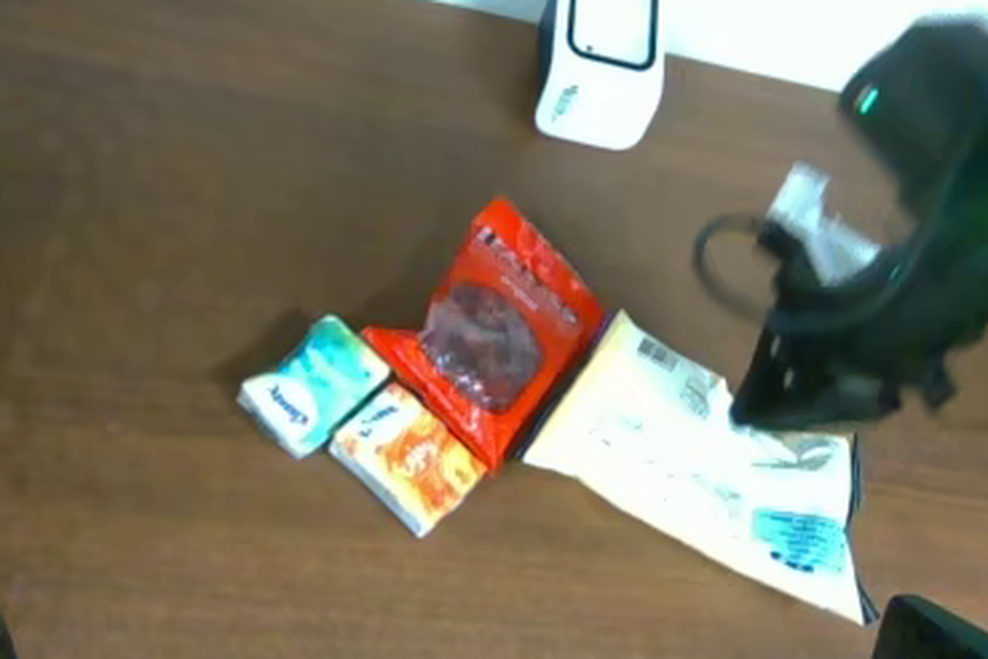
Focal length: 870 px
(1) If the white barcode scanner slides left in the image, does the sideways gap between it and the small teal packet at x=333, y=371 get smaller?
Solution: yes
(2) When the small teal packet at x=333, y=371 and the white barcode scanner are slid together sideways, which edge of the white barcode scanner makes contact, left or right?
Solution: left
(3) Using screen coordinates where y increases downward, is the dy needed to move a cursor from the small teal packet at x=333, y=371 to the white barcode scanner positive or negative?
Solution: negative
